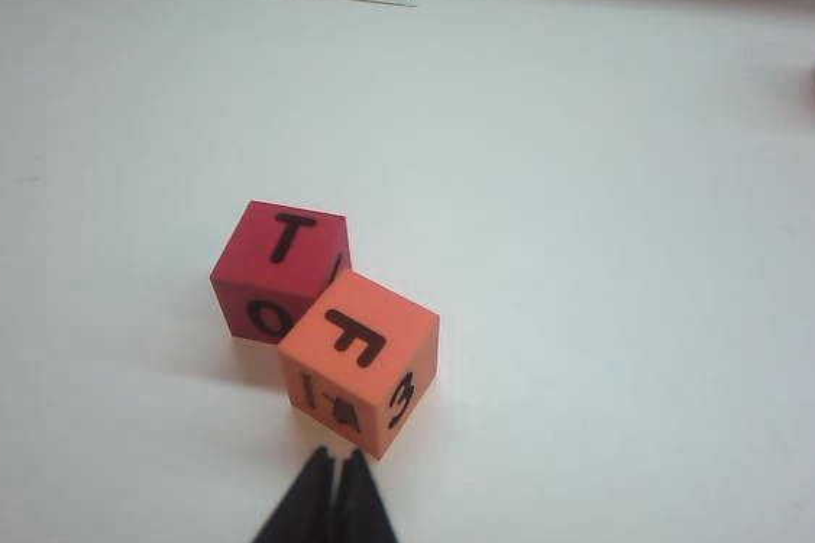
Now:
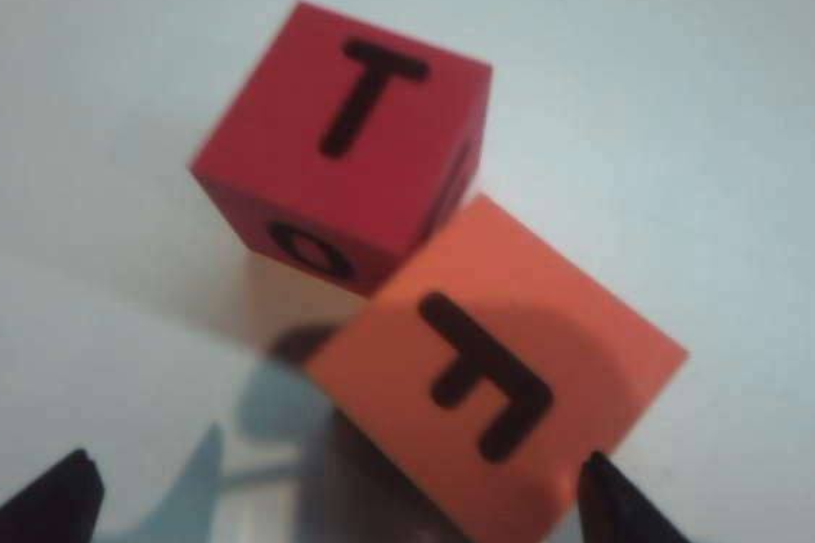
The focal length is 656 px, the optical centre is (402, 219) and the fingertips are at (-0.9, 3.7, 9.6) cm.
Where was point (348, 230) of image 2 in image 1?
[289, 291]
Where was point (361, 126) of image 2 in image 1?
[288, 248]
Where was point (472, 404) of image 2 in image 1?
[352, 348]
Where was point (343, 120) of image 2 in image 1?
[280, 247]
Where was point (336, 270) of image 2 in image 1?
[282, 323]
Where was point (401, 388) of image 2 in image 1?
[321, 346]
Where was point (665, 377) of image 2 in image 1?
[431, 326]
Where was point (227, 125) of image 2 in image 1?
[226, 256]
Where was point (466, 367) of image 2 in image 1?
[348, 335]
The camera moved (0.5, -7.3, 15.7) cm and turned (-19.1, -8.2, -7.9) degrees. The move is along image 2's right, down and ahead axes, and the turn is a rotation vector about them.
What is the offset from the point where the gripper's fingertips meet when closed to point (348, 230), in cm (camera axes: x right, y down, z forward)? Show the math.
In image 1: (289, 291)
Lens distortion: small
With the camera's turn undone = (289, 291) rotated by (19.1, 8.2, 7.9) degrees = (390, 60)
Parallax in y = 60 - 230 = -170 px
Pixels from centre = 60 - 219 = -159 px
Depth = (focal length × move down - pixels from centre × move ahead) / parallax = (656 × (-7.3) - (-159) × 15.7) / (-170) = (-4788.8 - (-2496.3)) / (-170) = -2292.5 / (-170) = 13.5 cm
Right of the camera = (x - centre x) × depth / focal length = (348 - 402) × 13.5 / 656 = -1.1 cm
Down from the camera = (y - centre y) × depth / focal length = (230 - 219) × 13.5 / 656 = 0.2 cm
From the fingertips = (right, down, depth) - fingertips = (-1.1, 0.2, 13.5) - (-0.9, 3.7, 9.6) = (-0.2, -3.5, 3.9) cm
Between the fingers? no
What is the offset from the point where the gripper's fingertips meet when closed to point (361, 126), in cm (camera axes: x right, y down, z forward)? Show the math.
In image 1: (288, 248)
Lens distortion: small
With the camera's turn undone = (288, 248) rotated by (19.1, 8.2, 7.9) degrees = (393, 15)
Parallax in y = 15 - 126 = -111 px
Pixels from centre = 15 - 219 = -204 px
Depth = (focal length × move down - pixels from centre × move ahead) / parallax = (656 × (-7.3) - (-204) × 15.7) / (-111) = (-4788.8 - (-3202.8)) / (-111) = -1586 / (-111) = 14.3 cm
Right of the camera = (x - centre x) × depth / focal length = (361 - 402) × 14.3 / 656 = -0.9 cm
Down from the camera = (y - centre y) × depth / focal length = (126 - 219) × 14.3 / 656 = -2.0 cm
From the fingertips = (right, down, depth) - fingertips = (-0.9, -2.0, 14.3) - (-0.9, 3.7, 9.6) = (0.0, -5.7, 4.7) cm
Between the fingers? no
